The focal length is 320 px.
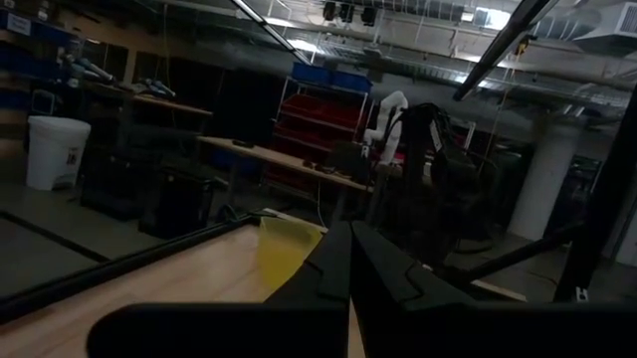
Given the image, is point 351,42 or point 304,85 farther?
point 351,42

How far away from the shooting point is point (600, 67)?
3.29 metres

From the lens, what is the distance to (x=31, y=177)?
9.033 feet

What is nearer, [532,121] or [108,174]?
[108,174]

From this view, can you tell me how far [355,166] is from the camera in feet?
9.92

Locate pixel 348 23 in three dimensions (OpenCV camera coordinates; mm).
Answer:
(334, -1883, 3807)

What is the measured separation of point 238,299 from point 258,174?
3938 millimetres

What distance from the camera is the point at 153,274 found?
487 mm

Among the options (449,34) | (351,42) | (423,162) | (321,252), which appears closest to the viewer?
(321,252)

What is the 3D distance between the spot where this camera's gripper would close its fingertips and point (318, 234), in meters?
0.58

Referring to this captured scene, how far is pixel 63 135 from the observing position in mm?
2723

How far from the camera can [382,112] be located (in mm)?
2706

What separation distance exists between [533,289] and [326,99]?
125.08 inches

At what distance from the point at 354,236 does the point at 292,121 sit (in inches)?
150.60

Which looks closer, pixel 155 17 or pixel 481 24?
pixel 481 24

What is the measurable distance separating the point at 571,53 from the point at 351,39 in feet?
7.97

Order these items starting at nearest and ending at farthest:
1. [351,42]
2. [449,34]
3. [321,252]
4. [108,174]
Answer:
[321,252] → [108,174] → [449,34] → [351,42]

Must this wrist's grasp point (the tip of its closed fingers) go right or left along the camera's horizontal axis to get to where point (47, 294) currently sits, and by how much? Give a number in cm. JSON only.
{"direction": "left", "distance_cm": 32.6}

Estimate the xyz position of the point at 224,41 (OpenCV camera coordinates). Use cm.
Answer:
(-136.6, -199.8, 454.9)

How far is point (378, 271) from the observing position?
0.07 metres

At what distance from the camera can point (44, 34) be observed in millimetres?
3515

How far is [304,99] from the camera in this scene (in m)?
3.82

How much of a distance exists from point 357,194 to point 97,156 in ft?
7.41

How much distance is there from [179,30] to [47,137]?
2.66 meters

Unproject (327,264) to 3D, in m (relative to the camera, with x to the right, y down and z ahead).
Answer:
(0.002, 0.019, 0.074)

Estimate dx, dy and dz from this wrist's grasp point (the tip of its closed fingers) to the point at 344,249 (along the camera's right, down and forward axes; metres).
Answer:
(-0.004, -0.002, -0.027)

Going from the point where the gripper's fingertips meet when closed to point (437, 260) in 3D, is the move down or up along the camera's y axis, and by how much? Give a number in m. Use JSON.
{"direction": "down", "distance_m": 0.113}
